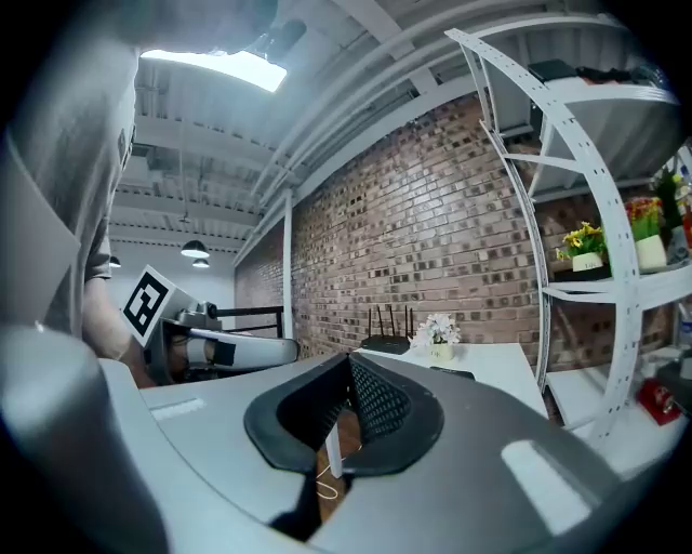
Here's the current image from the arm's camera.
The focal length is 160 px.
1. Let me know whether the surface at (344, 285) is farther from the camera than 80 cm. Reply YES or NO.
YES.
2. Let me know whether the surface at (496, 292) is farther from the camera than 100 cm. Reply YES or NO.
NO.
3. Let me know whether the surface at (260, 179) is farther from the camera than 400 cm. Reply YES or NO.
NO.
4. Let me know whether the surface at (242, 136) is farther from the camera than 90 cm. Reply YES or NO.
YES.
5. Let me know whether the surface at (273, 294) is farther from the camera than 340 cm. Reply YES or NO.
NO.
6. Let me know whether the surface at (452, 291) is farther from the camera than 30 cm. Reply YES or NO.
YES.
